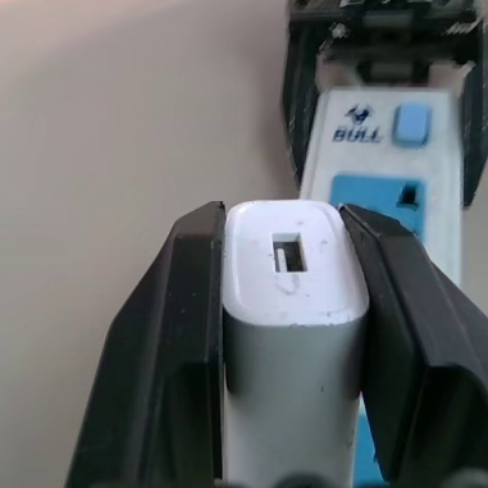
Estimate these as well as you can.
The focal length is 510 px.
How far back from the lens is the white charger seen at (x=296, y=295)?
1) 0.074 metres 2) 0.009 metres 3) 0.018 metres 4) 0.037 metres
1) 0.074 metres
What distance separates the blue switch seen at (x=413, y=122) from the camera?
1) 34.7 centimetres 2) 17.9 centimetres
2) 17.9 centimetres
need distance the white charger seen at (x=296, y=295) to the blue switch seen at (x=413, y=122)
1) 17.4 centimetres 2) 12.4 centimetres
2) 12.4 centimetres
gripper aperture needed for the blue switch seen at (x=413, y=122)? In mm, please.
12 millimetres
